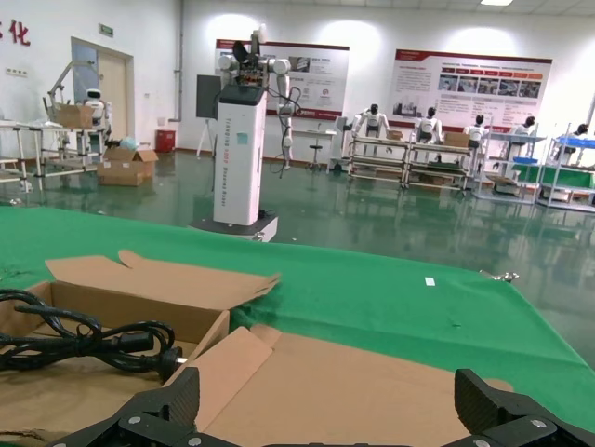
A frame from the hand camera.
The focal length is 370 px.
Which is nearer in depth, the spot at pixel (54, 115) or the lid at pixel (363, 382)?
That would be the lid at pixel (363, 382).
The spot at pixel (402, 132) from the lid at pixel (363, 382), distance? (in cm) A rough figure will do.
That's roughly 675 cm.
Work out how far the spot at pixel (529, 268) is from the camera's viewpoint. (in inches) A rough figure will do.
About 121 in from the camera.
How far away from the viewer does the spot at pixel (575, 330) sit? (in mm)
The spot at pixel (575, 330) sits about 2189 mm away.
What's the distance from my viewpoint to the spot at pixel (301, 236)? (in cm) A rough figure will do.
It's about 336 cm away.
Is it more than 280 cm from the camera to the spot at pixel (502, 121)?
yes
